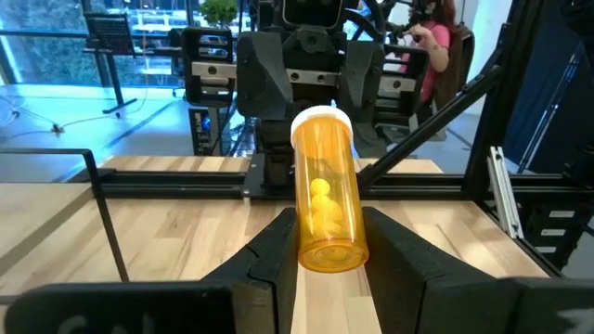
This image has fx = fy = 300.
Q: what is distance between the white cap at x=318, y=111 and the orange medicine bottle at x=332, y=245
In mm, please.
A: About 55mm, straight-line.
Q: Compared to 10mm, is the orange medicine bottle wider? Reply YES or NO.
A: YES.
Q: How much does the orange medicine bottle measure along its longest side in mm?
A: It's about 63mm long.
